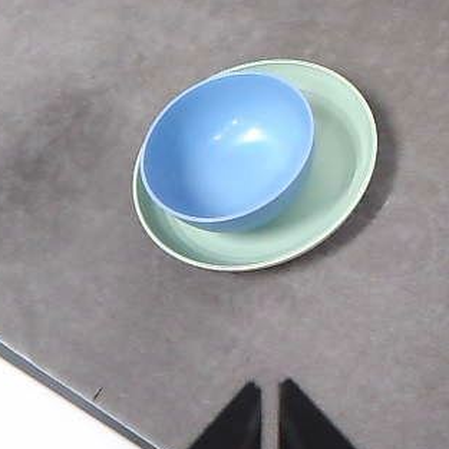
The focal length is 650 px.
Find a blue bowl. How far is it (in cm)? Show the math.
Location: (224, 155)
Opposite edges: (141, 152), (310, 152)
Apparent size = 310 − 141 = 169 px
Actual size ≈ 12.9 cm
Depth = focal length × actual size ÷ apparent size = 650 × 12.9 ÷ 169 = 49.6 cm
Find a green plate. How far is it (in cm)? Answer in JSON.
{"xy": [339, 174], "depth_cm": 49.4}
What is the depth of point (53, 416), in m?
0.470
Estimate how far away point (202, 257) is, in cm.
49.1
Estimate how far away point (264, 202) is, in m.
0.438
